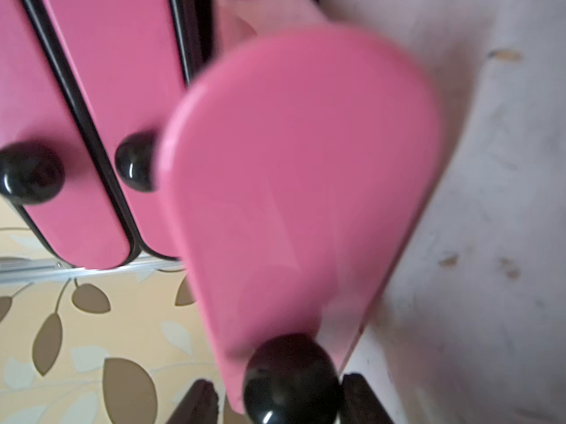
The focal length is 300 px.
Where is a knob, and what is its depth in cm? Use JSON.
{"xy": [291, 393], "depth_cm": 7.8}
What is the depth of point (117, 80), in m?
0.13
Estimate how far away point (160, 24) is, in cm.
12.0
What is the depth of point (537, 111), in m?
0.05
